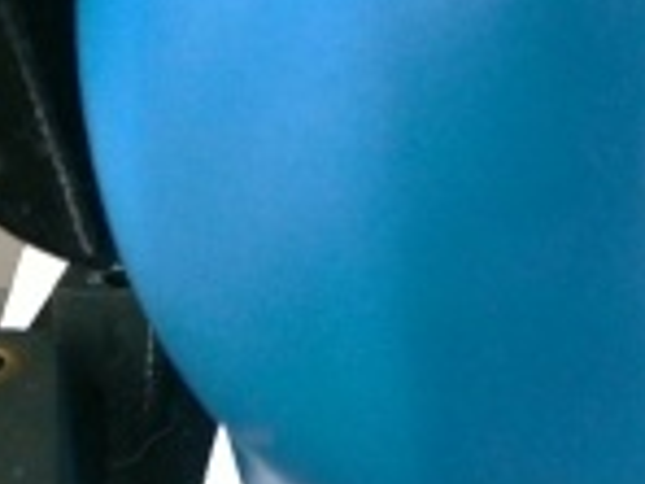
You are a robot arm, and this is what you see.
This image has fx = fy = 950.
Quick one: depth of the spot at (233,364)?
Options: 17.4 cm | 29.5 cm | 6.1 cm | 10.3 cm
6.1 cm

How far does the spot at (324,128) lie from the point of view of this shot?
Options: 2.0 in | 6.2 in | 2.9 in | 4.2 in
2.0 in

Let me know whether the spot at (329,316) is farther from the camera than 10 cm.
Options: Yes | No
No

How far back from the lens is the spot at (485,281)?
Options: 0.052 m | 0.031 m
0.052 m

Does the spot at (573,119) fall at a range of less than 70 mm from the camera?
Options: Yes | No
Yes

